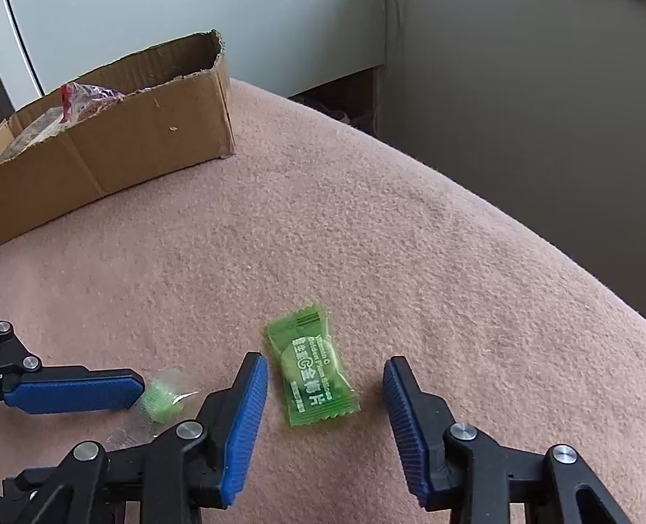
the pink-covered bench at column 491, row 268 or the cardboard box at column 102, row 143 in front ... The pink-covered bench
point column 185, row 128 camera depth ... 20 centimeters
point column 422, row 18 rearward offset from the green packet at column 311, row 371 ... 40 centimeters
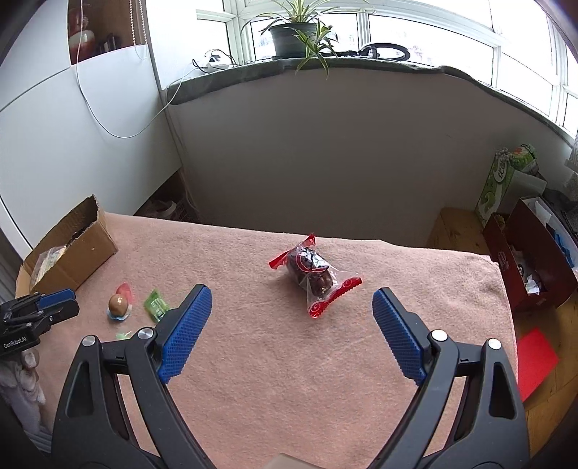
point column 145, row 248 or the red pack at column 314, row 276 in front ... The red pack at column 314, row 276
point column 317, row 268 camera depth ... 19 centimeters
point column 410, row 135 rearward offset from point column 158, row 305 ... 31 centimeters
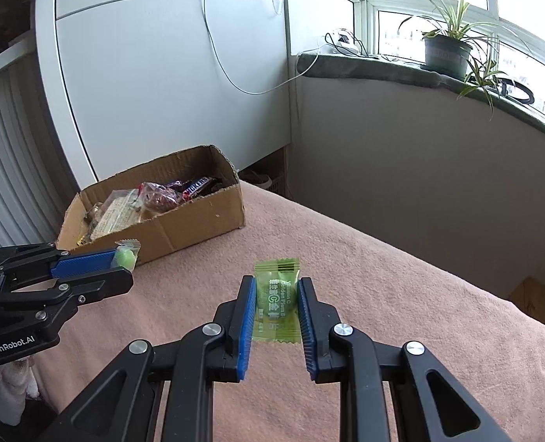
the green candy packet at column 275, row 303 or point column 331, row 197 in front ... The green candy packet at column 275, row 303
point column 335, row 92 camera depth ... 61 centimeters
point column 159, row 200 rearward offset from point column 146, row 331 ... 9 centimeters
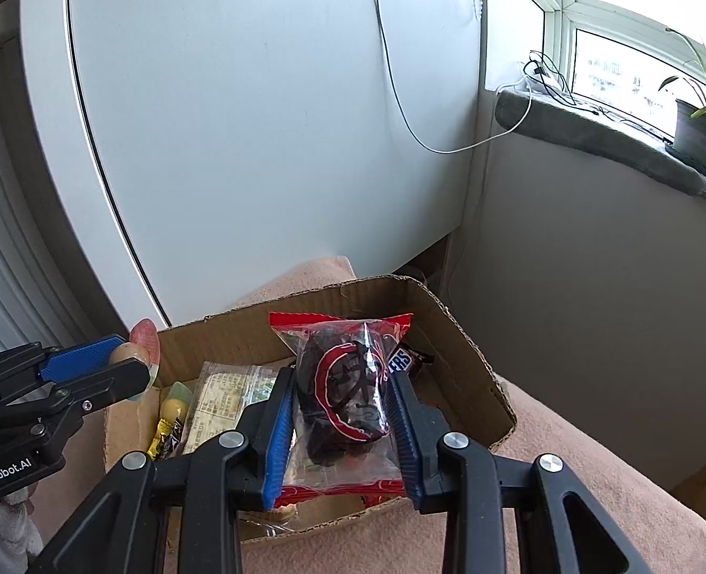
point column 603, row 266 or the open cardboard box at column 458, row 336 in front ... The open cardboard box at column 458, row 336
the wafer pack at column 220, row 400 camera depth ... 20 centimeters
